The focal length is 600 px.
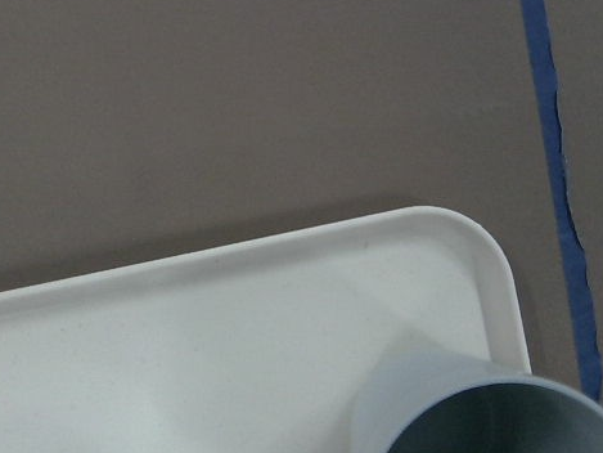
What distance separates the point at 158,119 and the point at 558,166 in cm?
15.9

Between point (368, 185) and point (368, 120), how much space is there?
2.6cm

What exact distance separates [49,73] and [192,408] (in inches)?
5.40

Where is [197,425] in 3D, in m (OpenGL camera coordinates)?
(-0.039, -0.075, -0.230)

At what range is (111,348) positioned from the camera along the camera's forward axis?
8.97 inches

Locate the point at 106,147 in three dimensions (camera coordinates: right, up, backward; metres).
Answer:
(-0.074, 0.030, -0.228)

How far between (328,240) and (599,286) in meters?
0.112

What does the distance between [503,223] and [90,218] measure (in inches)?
6.29

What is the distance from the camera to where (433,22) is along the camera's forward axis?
0.762 ft

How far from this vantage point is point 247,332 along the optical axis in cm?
23.0

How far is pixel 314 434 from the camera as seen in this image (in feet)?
0.763

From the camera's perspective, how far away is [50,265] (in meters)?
0.228

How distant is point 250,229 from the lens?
0.231m

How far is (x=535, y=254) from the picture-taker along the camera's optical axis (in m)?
0.237

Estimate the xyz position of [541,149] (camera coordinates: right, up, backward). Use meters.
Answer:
(0.096, 0.031, -0.236)

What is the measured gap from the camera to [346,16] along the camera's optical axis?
0.231 metres

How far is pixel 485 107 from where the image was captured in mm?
234

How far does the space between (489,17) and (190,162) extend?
131mm
